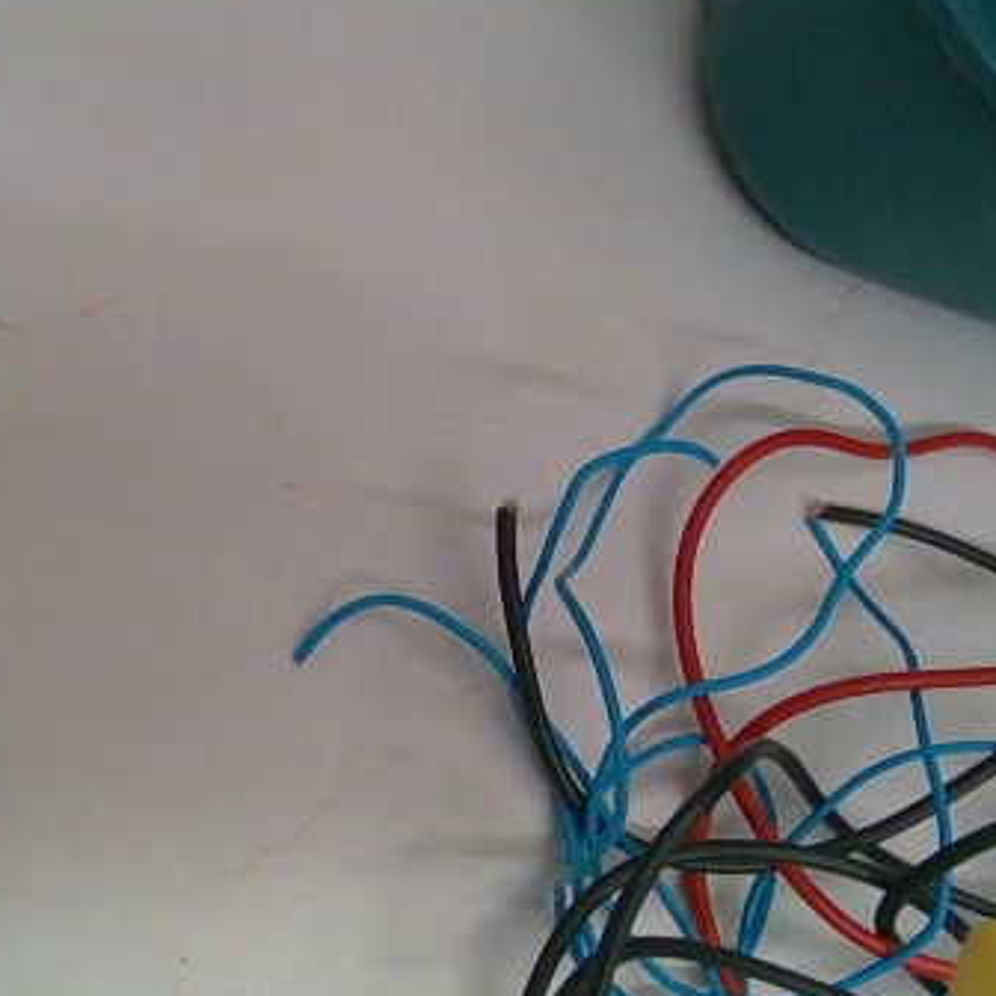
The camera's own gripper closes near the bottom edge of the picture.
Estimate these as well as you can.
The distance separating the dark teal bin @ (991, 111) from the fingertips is 168mm.
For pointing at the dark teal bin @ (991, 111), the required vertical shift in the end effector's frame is up.
